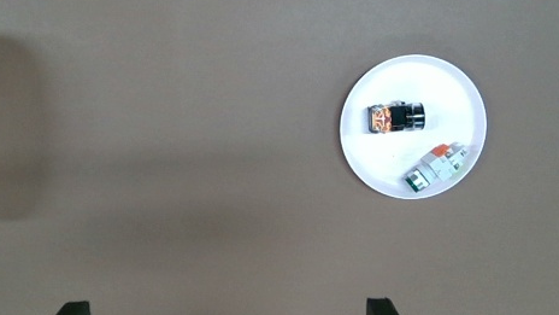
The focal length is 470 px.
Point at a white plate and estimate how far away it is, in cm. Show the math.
Location: (381, 159)
Endpoints: (361, 178), (464, 75)
Size in pixels = sqrt((464 - 361)^2 + (178 - 75)^2) = 146 px
True size ≈ 18.4 cm
Depth = focal length * true size / size in pixels = 470 * 18.4 / 146 = 59.2 cm
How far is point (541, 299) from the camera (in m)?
0.631
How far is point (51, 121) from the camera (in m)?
0.633
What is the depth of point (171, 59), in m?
0.613
